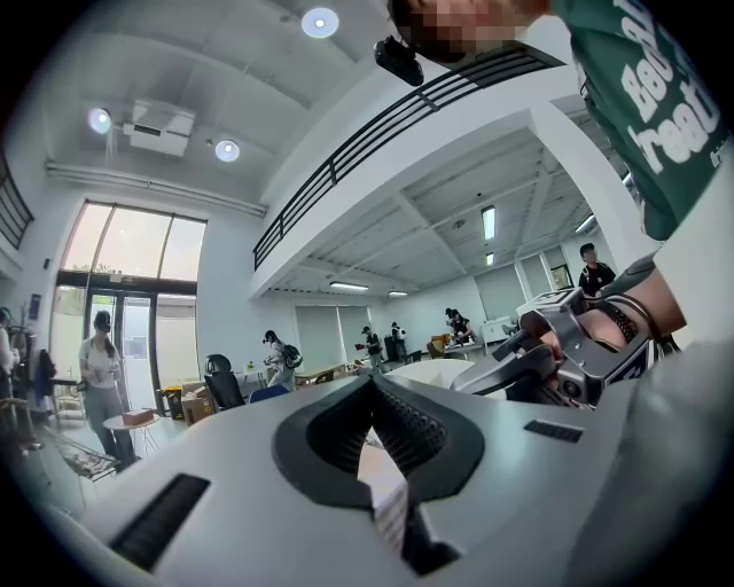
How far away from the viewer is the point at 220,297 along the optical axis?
296.9cm

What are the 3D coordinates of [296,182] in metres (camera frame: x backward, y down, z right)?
(-2.928, -2.182, -1.430)

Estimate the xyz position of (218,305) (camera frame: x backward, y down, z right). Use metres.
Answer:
(-2.904, 0.254, -3.102)

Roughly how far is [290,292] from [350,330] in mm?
2406

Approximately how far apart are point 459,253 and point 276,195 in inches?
184.95

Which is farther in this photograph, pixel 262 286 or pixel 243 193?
pixel 243 193

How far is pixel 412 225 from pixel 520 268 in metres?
4.700

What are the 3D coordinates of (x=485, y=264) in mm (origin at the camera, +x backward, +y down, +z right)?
(-4743, -902, 3612)

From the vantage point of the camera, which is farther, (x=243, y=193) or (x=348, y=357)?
(x=348, y=357)

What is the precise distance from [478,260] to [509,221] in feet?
6.217

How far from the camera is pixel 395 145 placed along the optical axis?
4.282 ft

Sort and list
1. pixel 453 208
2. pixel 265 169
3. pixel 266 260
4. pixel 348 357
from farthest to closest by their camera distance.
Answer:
1. pixel 348 357
2. pixel 265 169
3. pixel 266 260
4. pixel 453 208

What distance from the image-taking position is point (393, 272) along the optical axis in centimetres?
449.8

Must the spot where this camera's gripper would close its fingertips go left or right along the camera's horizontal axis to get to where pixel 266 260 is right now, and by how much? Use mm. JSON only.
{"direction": "left", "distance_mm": 1861}

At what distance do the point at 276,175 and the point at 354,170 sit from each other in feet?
8.359

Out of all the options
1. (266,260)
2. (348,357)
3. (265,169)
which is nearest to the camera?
(266,260)

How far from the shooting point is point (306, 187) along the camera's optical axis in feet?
8.060

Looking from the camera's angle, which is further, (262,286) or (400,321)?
(400,321)

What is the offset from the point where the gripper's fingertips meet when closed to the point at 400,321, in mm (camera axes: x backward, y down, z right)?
(-5858, 945, 1106)

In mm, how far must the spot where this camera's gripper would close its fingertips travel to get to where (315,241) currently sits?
2145

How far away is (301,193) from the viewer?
8.288 feet

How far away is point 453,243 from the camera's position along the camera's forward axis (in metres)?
3.397

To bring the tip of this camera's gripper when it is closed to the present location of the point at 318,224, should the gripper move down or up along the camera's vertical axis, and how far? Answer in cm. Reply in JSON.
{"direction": "up", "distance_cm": 86.9}

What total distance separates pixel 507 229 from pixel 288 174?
485.6cm

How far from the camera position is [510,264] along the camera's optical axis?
4.710m

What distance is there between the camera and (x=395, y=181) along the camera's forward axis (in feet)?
4.481

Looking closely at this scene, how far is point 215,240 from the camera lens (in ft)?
10.032
